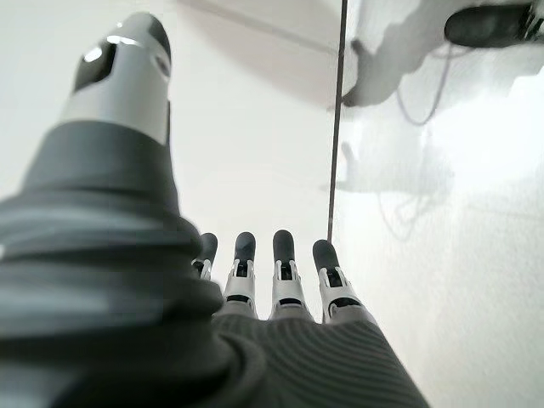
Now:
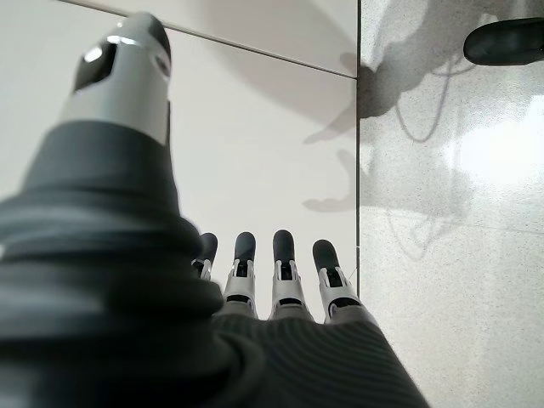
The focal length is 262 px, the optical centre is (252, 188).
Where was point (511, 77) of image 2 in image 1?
[487, 60]
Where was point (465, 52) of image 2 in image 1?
[446, 35]
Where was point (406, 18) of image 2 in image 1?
out of view
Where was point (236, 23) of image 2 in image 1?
out of view
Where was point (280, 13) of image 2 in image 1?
out of view
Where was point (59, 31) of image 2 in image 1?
out of view
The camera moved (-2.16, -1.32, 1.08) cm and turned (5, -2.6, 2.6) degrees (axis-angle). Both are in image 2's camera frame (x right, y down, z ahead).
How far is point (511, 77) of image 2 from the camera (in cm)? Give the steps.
Match in image 1: (487, 60)
Lens distortion: too large to triangulate
Depth by eye: about 47.7 cm
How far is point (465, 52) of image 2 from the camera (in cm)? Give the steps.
Match in image 1: (446, 35)
Lens distortion: too large to triangulate
Depth by eye: about 49.7 cm
